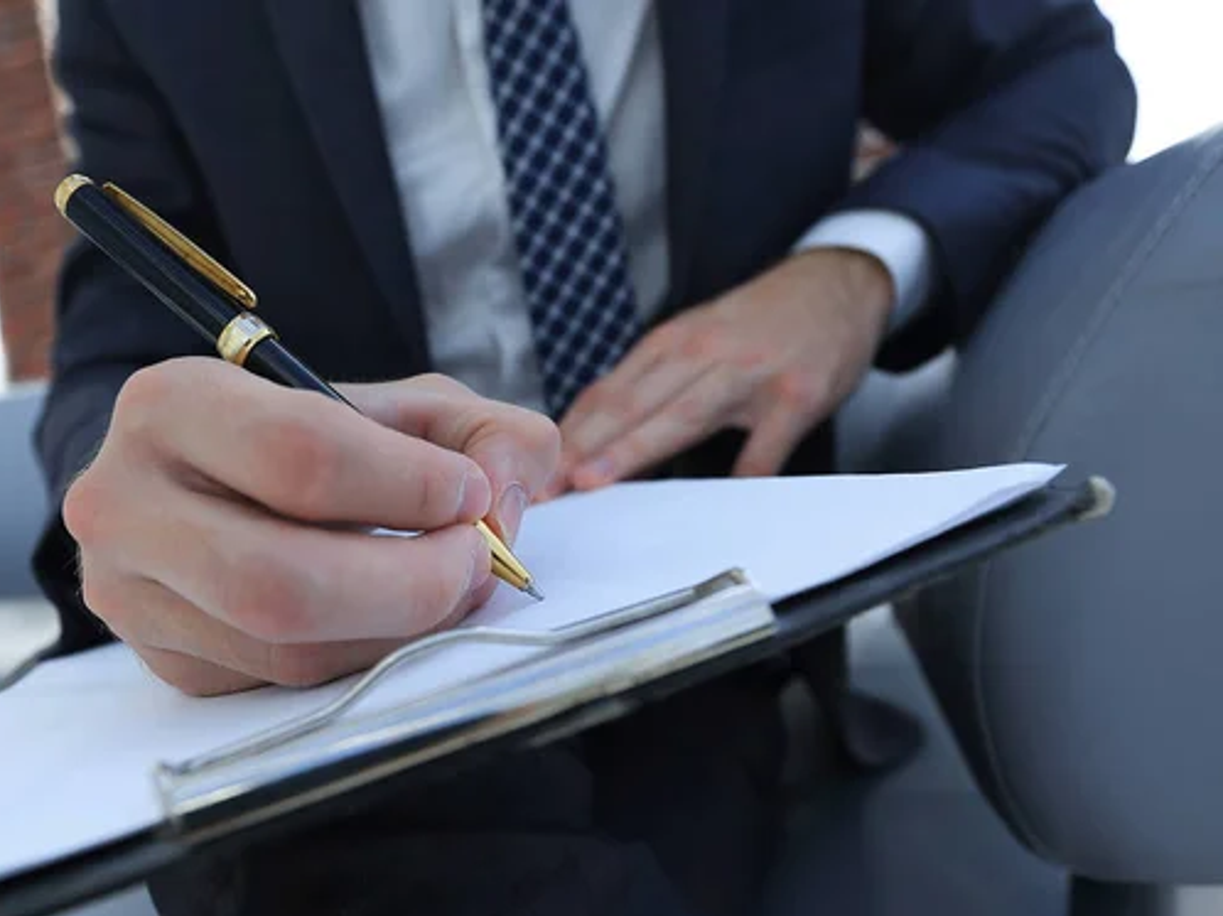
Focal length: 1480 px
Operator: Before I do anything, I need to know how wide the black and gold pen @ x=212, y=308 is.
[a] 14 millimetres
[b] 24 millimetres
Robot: a
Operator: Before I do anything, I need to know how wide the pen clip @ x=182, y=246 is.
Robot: 4 millimetres
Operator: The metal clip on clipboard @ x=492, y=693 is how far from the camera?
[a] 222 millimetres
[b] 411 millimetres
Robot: a
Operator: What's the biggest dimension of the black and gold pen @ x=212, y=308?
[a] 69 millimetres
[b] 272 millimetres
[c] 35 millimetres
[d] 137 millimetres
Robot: d
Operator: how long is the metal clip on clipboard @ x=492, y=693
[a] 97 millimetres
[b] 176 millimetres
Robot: a
